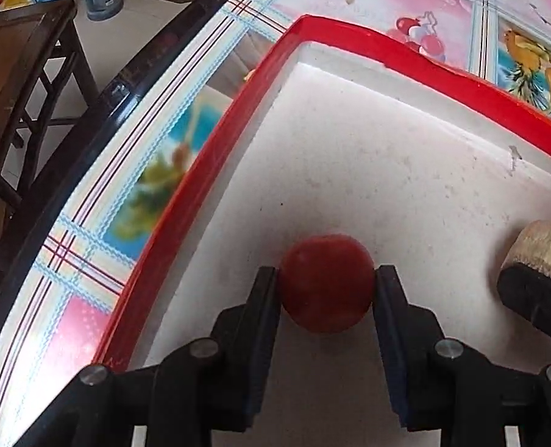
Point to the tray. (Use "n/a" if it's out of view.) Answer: x=458, y=78
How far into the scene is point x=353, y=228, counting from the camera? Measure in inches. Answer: 5.6
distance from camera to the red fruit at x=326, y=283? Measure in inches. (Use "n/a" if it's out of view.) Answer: 4.2
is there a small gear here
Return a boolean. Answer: false
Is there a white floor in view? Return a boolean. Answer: false
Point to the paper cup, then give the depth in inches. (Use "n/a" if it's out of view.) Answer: n/a
